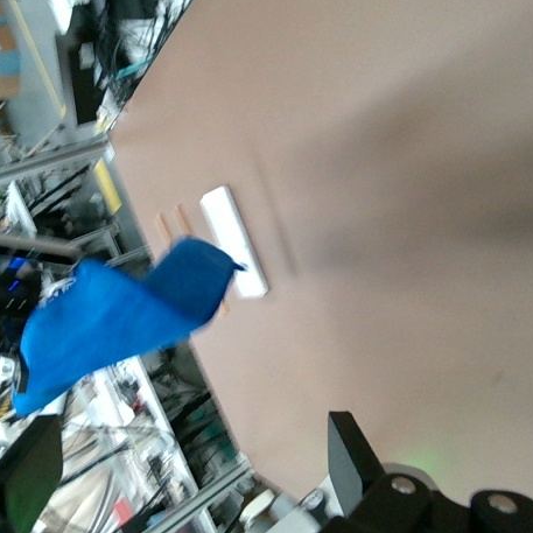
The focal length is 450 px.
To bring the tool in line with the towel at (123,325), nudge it left.
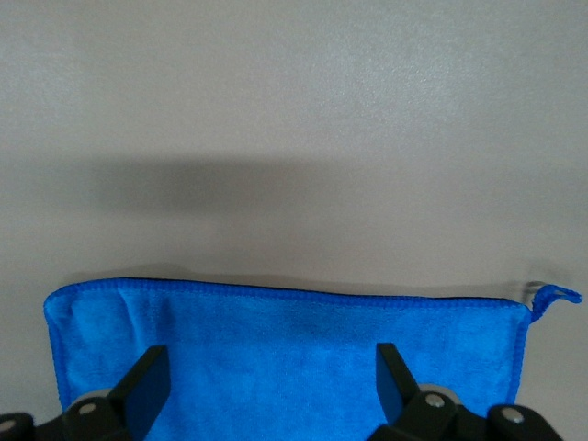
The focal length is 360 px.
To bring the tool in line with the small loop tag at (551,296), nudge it right.
